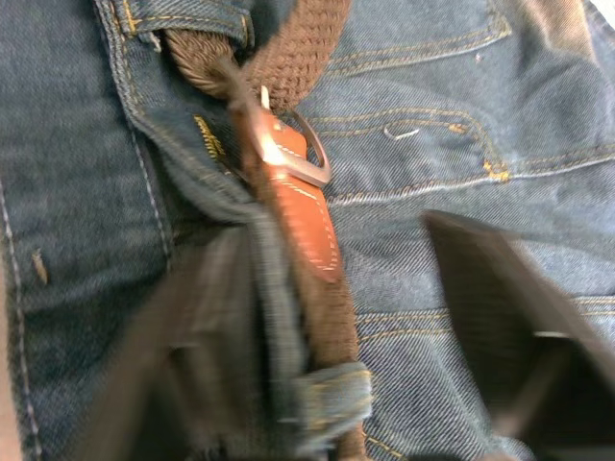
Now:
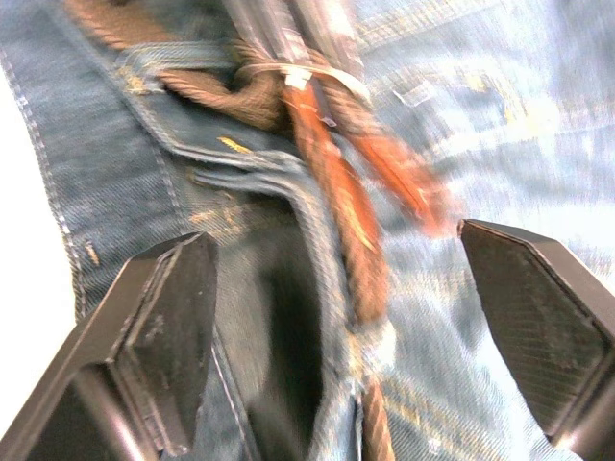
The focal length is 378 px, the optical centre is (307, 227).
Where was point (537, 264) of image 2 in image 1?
on the gripper
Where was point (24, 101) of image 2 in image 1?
out of view
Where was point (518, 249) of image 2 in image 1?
on the gripper
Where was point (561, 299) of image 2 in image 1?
on the gripper
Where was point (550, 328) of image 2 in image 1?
on the gripper
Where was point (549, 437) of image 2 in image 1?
on the gripper
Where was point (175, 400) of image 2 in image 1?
on the gripper
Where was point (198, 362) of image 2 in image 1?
on the gripper
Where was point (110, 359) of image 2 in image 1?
on the gripper
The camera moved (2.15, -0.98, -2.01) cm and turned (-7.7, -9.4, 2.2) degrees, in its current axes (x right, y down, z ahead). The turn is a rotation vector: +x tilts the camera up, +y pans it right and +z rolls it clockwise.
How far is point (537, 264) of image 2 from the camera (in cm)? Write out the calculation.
Same point in image 1: it moves with the camera, so can't triangulate
Depth by eye ≈ 7.0 cm
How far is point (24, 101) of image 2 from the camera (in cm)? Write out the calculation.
Same point in image 1: out of view, so can't triangulate
Depth by eye ≈ 13.1 cm
